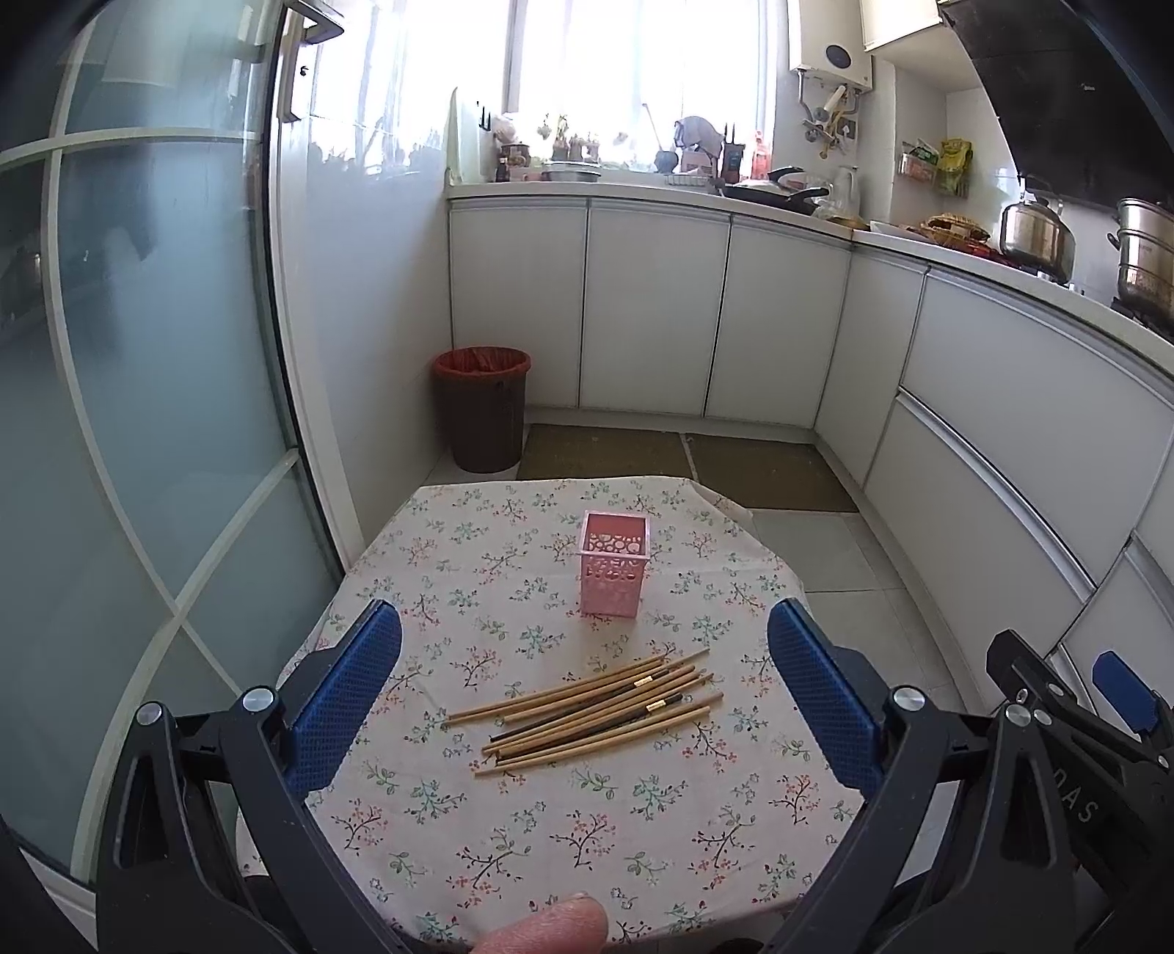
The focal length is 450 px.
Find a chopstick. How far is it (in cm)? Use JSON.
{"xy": [670, 717], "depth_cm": 40.3}
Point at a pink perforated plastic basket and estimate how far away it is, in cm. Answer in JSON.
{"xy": [621, 558], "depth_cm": 46.9}
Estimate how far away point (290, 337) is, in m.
0.397
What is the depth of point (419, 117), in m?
0.753
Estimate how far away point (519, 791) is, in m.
0.332
